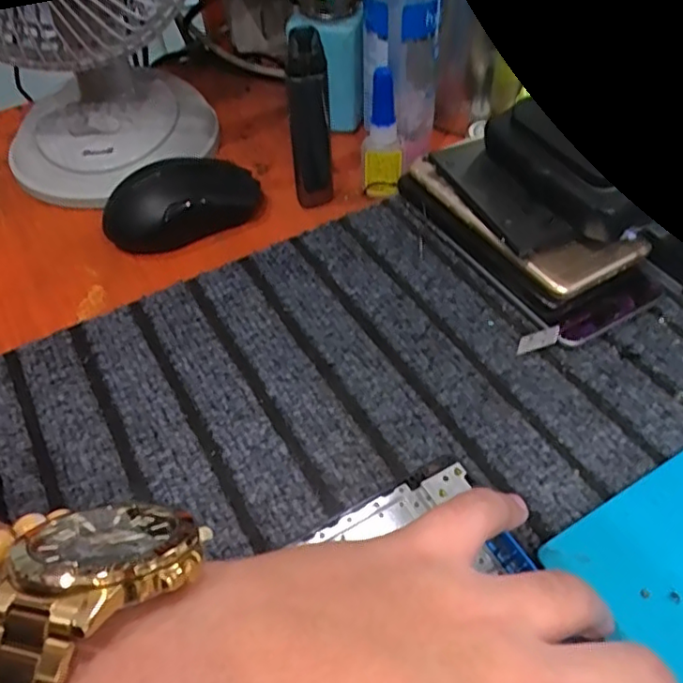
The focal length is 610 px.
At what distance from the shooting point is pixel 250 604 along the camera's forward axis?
139 millimetres

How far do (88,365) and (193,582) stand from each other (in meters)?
0.227

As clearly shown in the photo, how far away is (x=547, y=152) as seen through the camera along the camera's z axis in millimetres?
347

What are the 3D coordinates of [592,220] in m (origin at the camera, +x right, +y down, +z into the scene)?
(0.133, -0.064, 0.323)

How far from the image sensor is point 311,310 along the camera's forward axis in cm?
35.3

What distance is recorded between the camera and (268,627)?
135 millimetres

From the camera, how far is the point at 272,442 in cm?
29.5

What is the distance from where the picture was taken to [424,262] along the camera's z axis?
37.8 centimetres

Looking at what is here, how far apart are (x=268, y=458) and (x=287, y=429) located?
0.058ft

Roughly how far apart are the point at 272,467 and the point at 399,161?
0.233 metres

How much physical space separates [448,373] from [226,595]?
0.663 feet

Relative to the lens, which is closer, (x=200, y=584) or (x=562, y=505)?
(x=200, y=584)

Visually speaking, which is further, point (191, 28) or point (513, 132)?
point (191, 28)

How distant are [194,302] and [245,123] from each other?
22.7 centimetres

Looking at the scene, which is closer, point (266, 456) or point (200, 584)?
point (200, 584)

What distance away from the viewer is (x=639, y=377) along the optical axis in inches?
12.36

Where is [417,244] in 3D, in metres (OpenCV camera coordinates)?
(0.049, -0.062, 0.389)

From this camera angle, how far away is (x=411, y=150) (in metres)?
0.434

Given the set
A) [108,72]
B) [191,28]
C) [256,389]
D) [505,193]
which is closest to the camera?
[256,389]

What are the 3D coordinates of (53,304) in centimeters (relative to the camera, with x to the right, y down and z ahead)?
(-17.5, -2.3, 37.0)

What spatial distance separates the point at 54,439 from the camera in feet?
0.986

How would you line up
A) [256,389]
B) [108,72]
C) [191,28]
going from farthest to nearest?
[191,28] → [108,72] → [256,389]

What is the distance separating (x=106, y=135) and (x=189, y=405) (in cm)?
26.1
